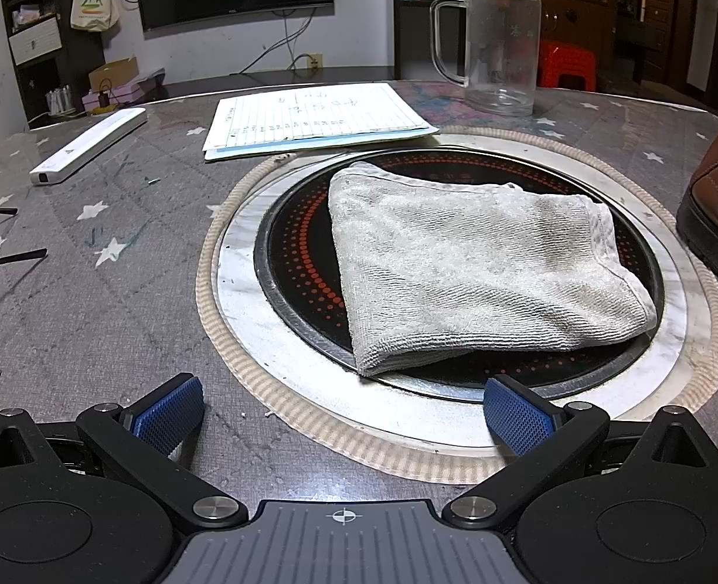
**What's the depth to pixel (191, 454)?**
approx. 12.9 cm

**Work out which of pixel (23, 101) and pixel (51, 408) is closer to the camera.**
pixel (51, 408)

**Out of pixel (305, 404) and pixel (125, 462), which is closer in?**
pixel (125, 462)

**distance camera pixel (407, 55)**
approx. 189.1 cm

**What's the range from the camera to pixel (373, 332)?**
approx. 16.1 cm

